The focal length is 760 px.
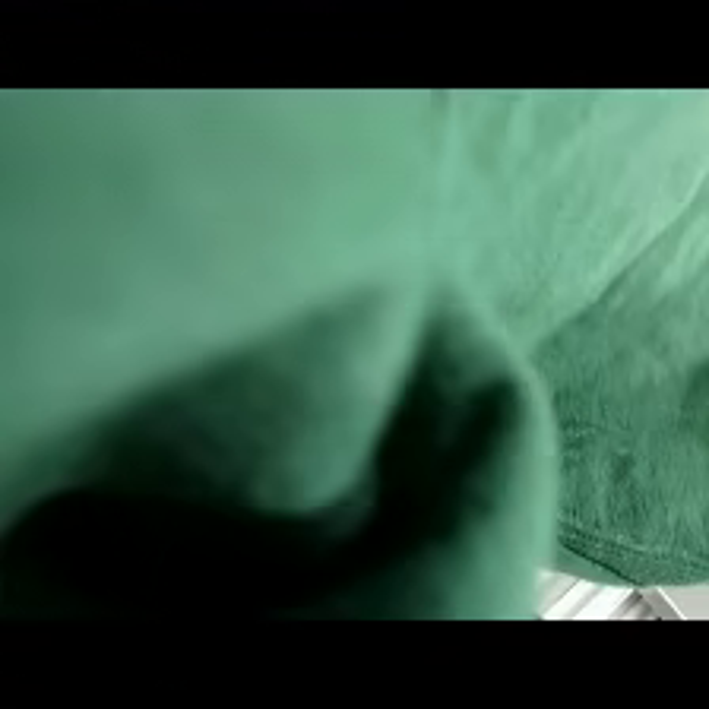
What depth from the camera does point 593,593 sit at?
0.445 m

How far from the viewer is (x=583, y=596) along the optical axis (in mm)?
439

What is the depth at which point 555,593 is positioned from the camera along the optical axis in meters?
0.417
